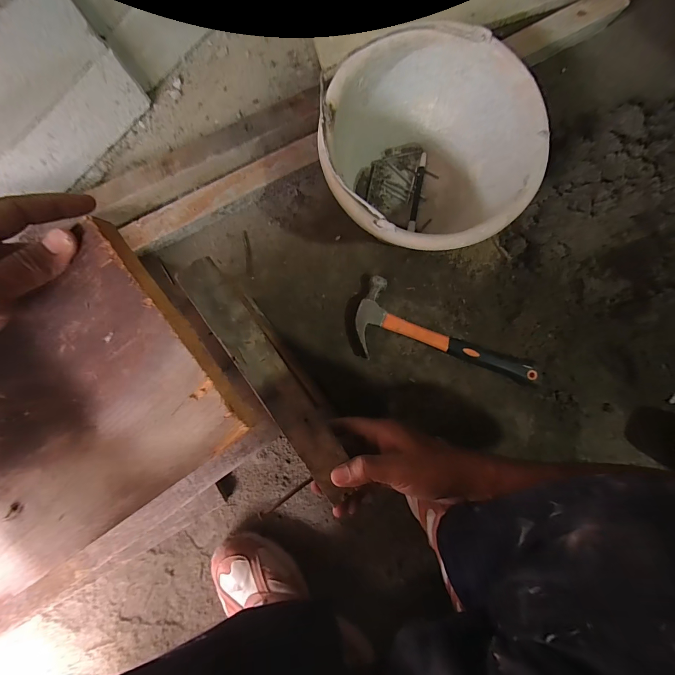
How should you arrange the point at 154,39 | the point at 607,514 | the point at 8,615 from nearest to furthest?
the point at 607,514 < the point at 8,615 < the point at 154,39

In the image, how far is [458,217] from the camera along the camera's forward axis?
52.5cm

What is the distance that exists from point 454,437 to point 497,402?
0.09 metres

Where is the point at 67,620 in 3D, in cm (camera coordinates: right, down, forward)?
(-41.1, 43.1, 52.2)

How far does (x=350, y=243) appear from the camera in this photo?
54.1cm

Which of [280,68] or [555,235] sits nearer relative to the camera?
[555,235]

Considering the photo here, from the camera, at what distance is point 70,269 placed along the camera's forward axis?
0.771 feet

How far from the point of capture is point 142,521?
38.8cm

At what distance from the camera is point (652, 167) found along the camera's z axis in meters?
0.46

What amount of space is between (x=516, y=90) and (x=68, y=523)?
1.987ft

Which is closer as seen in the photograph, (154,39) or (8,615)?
(8,615)

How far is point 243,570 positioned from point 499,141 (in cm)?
66.5

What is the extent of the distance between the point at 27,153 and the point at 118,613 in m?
0.68

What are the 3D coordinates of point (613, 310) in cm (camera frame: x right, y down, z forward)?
(40.1, -4.0, 49.8)

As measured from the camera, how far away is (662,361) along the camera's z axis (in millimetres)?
505

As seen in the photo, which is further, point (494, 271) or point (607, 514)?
point (494, 271)

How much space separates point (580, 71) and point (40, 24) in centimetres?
75.5

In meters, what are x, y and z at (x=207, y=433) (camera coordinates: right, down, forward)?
(-0.088, 0.065, 0.232)

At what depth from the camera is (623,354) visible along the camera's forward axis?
20.12 inches

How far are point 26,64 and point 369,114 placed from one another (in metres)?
0.41

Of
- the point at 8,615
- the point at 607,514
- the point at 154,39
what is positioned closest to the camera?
the point at 607,514

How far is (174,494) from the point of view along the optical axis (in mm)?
383

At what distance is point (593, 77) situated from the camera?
1.807 feet
